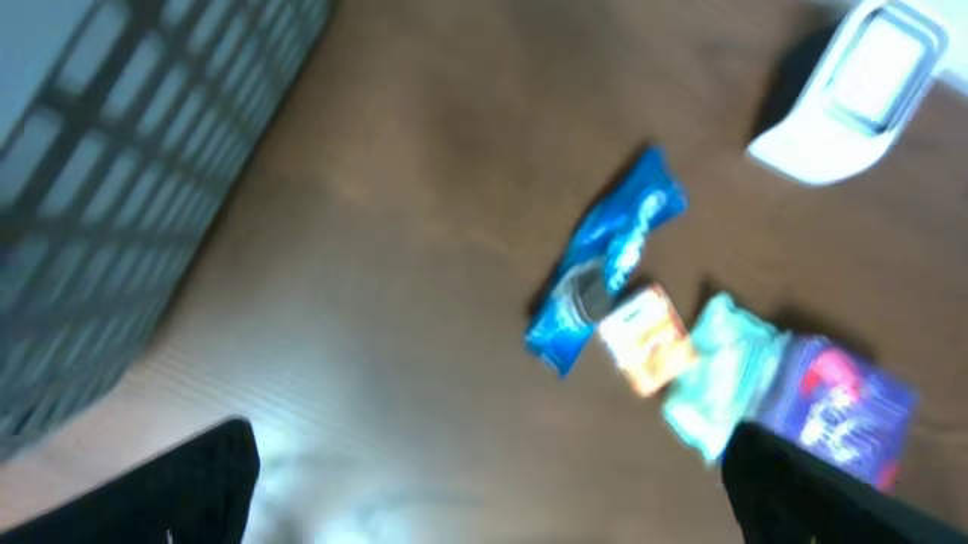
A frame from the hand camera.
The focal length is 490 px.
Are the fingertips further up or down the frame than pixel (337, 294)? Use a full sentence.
The fingertips are further down in the frame.
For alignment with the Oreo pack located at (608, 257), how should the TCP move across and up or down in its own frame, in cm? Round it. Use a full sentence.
Aligning the claw with the Oreo pack located at (608, 257) in the gripper's own frame takes 9cm to the right and 8cm down.
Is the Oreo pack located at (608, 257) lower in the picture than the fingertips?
No.
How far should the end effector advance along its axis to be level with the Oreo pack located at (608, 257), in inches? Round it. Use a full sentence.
Along where the gripper points, the separation between its tips and the Oreo pack located at (608, 257) is 11in.
